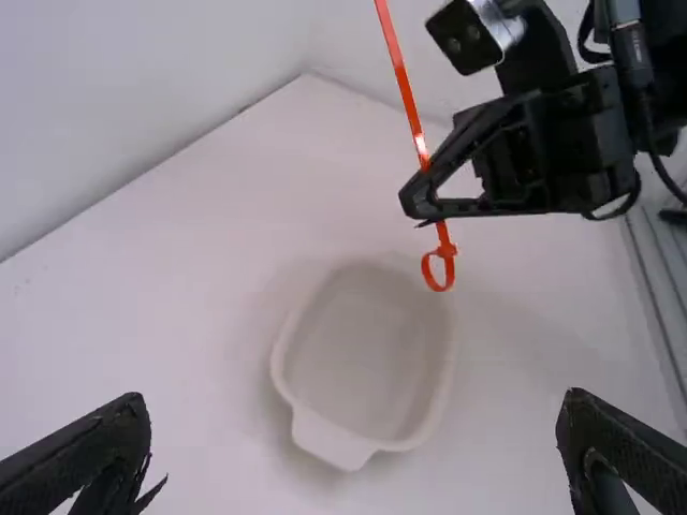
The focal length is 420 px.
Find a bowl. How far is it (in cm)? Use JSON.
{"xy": [322, 428], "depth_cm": 29.7}
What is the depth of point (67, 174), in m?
0.422
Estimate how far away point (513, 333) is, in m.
0.473
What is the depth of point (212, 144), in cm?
60.1
